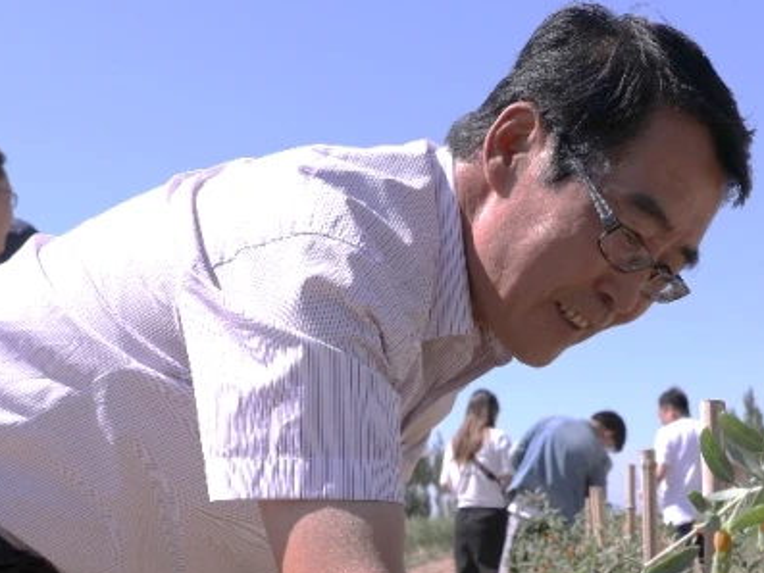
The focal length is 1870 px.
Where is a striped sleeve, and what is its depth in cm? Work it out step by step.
Location: (295, 373)
Opposite edges: (280, 241), (312, 498)
Size in pixels = √((312 - 280)² + (498 - 241)²) = 259 px
Physical size ≈ 26.4 cm
Distance = focal length × physical size / size in pixels = 1870 × 26.4 / 259 = 190.6 cm
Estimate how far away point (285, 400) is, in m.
1.871
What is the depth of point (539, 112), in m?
2.023
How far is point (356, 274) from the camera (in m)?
1.934
